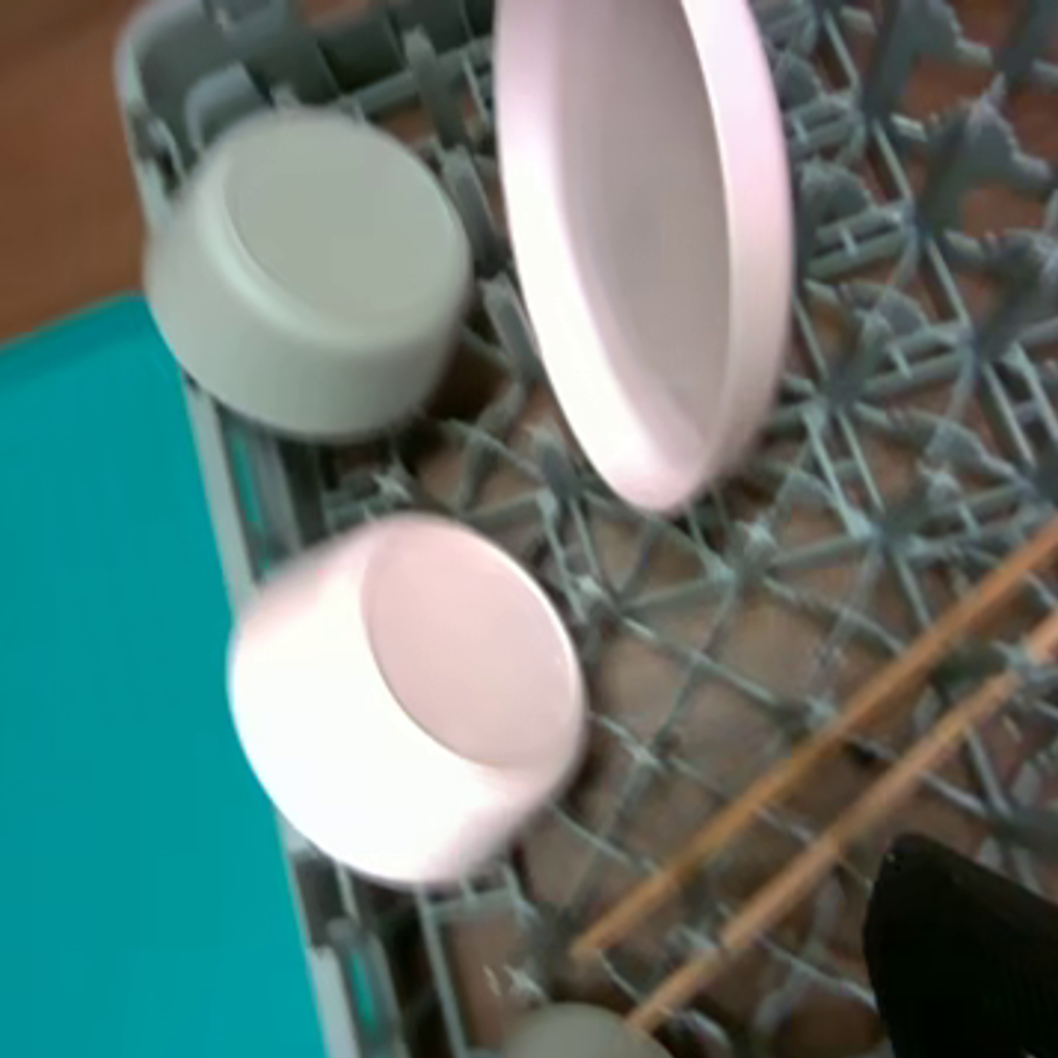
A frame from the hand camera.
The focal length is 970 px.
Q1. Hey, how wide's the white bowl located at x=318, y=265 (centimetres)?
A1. About 10.6 cm across.

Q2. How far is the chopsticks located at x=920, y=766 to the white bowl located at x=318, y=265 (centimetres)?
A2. It's about 26.1 cm.

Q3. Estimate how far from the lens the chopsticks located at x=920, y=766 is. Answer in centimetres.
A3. Roughly 32.0 cm.

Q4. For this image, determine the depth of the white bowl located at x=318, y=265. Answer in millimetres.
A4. Depth: 317 mm.

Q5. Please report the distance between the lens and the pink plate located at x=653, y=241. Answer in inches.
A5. 11.8 in or so.

